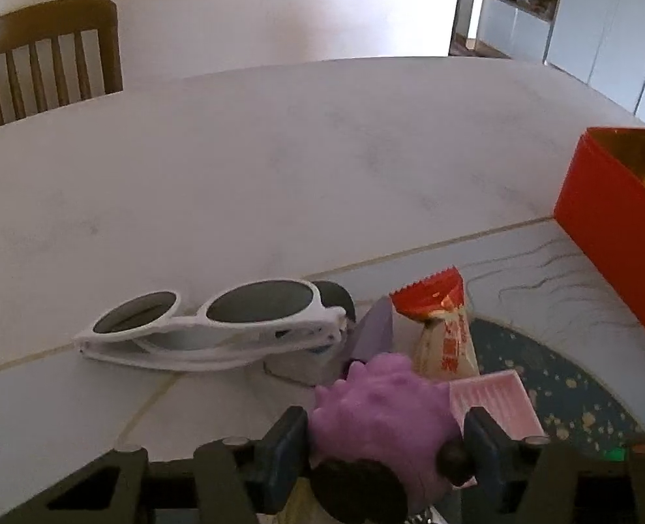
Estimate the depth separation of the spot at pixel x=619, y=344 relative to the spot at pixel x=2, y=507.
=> About 6.4 cm
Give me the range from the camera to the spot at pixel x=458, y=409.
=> About 18.3 cm
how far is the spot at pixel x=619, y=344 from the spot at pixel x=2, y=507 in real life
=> About 30.4 cm
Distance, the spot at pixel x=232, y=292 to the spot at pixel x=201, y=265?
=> About 5.8 cm
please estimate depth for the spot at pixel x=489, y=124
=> About 39.1 cm
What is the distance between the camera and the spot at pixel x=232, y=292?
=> About 20.7 cm
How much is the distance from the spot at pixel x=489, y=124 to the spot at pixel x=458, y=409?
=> About 28.7 cm
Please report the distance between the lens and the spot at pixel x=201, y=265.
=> About 25.8 cm
